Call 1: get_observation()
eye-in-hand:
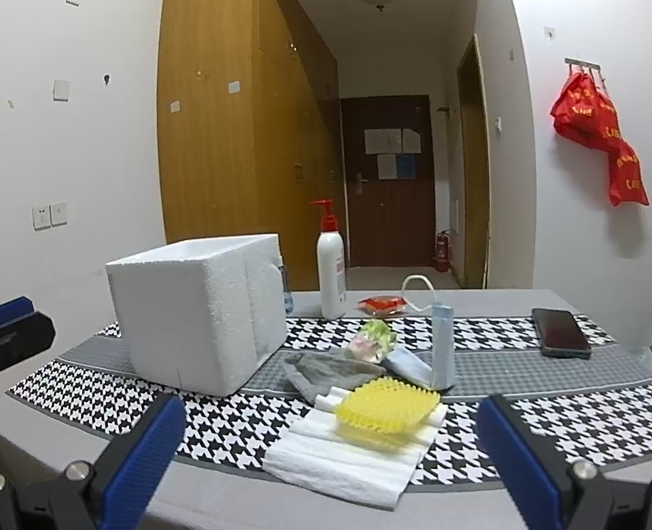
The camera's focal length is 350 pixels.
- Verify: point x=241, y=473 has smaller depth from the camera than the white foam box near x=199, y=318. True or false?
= True.
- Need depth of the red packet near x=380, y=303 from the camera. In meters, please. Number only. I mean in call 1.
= 0.588
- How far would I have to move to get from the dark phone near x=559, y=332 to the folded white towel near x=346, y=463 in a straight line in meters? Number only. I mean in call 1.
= 0.382
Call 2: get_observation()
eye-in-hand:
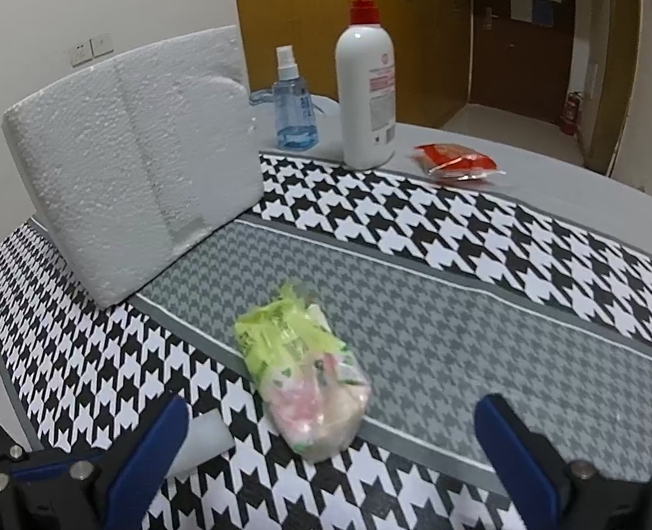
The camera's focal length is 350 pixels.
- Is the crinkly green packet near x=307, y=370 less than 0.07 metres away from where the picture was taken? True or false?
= False.
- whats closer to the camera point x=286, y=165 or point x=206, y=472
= point x=206, y=472
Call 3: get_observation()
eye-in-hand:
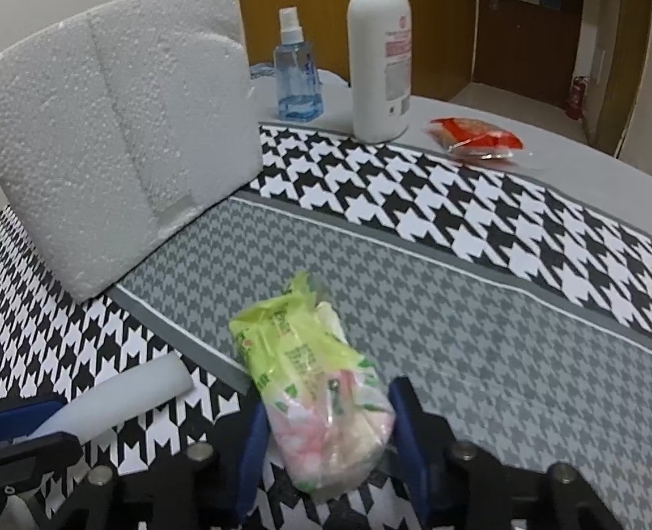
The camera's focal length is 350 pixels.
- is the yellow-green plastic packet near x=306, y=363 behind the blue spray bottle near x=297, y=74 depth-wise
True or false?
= False.
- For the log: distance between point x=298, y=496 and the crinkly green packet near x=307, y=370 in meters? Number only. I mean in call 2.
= 0.056
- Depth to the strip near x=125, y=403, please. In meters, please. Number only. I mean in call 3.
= 0.116
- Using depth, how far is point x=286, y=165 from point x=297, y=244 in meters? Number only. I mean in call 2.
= 0.148
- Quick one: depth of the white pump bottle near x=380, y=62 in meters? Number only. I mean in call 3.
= 0.243
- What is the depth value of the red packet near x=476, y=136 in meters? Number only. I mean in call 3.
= 0.254
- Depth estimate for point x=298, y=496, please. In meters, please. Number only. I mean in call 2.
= 0.122
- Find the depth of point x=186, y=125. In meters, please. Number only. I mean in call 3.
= 0.194
